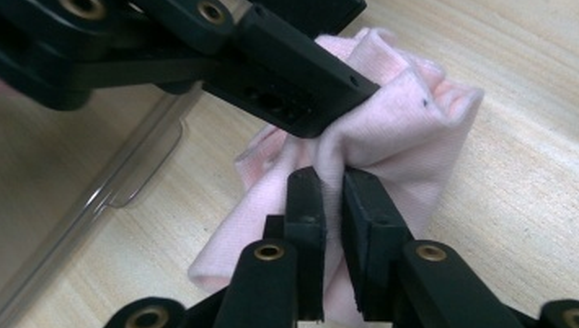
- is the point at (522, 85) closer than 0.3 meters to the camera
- yes
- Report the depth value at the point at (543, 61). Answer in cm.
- Close to 12.2 centimeters.
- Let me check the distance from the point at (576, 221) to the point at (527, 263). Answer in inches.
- roughly 0.8 inches
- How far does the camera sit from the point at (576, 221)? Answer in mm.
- Depth: 106 millimeters.
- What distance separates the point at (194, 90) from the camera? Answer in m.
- 0.153 meters or so.
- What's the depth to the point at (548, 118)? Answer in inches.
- It's about 4.6 inches away.
